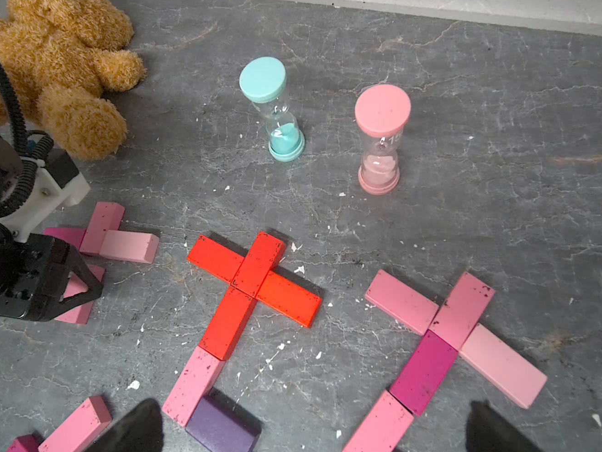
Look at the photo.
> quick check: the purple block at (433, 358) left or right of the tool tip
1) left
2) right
2
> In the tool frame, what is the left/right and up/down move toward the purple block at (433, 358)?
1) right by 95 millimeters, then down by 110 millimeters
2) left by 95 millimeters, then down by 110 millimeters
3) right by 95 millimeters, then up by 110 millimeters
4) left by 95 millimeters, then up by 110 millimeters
1
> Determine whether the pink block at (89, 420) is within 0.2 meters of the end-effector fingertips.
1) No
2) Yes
1
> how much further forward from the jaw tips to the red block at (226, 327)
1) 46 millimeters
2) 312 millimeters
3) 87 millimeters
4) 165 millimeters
4
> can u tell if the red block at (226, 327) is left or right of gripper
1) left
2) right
1
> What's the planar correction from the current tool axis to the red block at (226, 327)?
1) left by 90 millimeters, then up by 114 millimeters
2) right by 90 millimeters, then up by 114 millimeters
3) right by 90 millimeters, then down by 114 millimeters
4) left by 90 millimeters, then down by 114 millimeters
4
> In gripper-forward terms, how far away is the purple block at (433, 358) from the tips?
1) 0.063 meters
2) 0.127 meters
2
